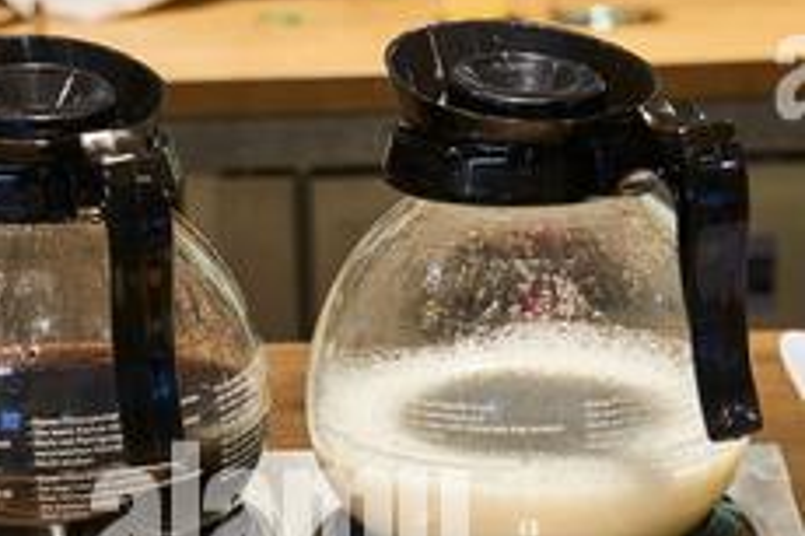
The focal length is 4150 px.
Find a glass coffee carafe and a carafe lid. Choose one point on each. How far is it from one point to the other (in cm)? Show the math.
Glass coffee carafe: at (540, 310), depth ≈ 153.5 cm
Carafe lid: at (516, 113), depth ≈ 147.7 cm
Offset in the image plane ≈ 6.7 cm
Depth offset = 153.5 - 147.7 = 5.8 cm
Straight-line distance = √(offset in the image plane² + depth offset²) = √(6.7² + 5.8²) = 8.9 cm
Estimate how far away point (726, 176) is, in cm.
147.2
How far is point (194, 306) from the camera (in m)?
1.561
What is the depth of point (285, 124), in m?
2.427
